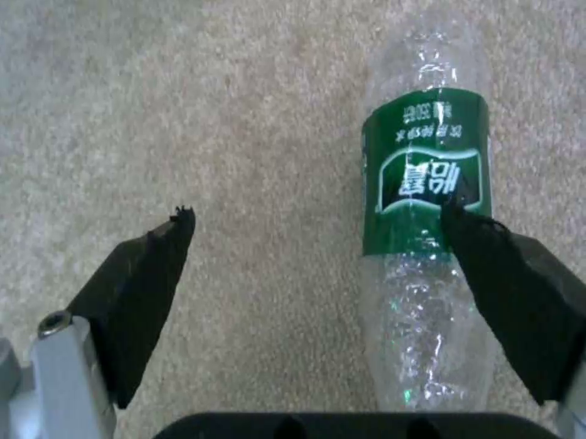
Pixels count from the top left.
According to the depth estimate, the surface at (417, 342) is 132 millimetres from the camera.
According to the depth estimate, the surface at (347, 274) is 171 millimetres from the camera.
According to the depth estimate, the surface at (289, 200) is 181 millimetres from the camera.
